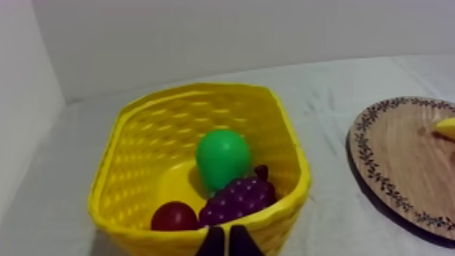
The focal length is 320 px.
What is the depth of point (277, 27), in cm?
62.6
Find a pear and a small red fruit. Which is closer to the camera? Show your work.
Pear: pixel (222, 157), depth ≈ 36.5 cm
Small red fruit: pixel (174, 217), depth ≈ 30.5 cm
Compare the depths: 30.5 < 36.5
Closer to the camera: small red fruit
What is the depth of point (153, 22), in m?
0.608
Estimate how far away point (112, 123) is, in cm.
58.3
